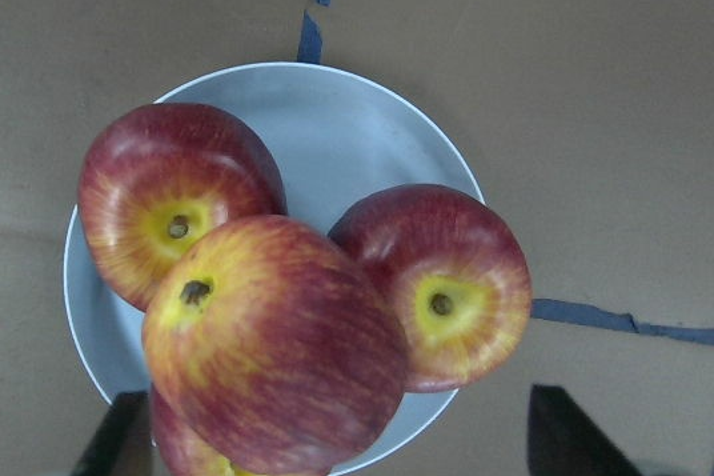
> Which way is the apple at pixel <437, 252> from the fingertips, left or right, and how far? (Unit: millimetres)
38 mm right, more or less.
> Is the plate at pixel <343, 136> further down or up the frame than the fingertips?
The plate at pixel <343, 136> is further up in the frame.
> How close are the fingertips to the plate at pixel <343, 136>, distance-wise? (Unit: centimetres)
13.3 cm.
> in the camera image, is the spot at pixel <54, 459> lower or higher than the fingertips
The spot at pixel <54, 459> is lower in the camera image.
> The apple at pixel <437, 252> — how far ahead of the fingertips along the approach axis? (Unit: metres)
0.056 m from the fingertips.
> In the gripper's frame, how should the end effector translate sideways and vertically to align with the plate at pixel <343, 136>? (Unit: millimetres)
Move 10 mm right and 66 mm up.
